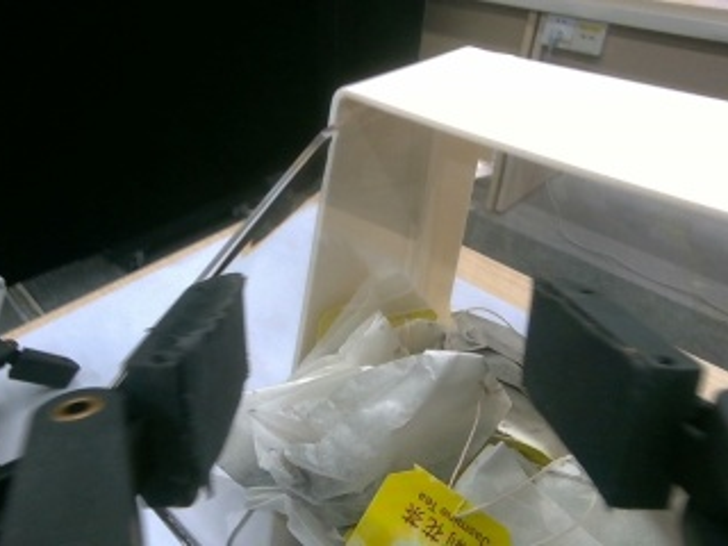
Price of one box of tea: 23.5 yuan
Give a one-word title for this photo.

Teabags

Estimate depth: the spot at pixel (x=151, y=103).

1.062 m

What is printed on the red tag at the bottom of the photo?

The tag is yellow, not red, and it reads "Jasmine Tea" along with Chinese characters.

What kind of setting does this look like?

An indoor workspace with tables

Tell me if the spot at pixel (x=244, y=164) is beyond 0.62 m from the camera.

yes

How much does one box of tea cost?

One box of tea costs 23.5 yuan.

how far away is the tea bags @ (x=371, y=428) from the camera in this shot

0.103 m

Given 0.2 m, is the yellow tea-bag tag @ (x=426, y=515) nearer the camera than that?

yes

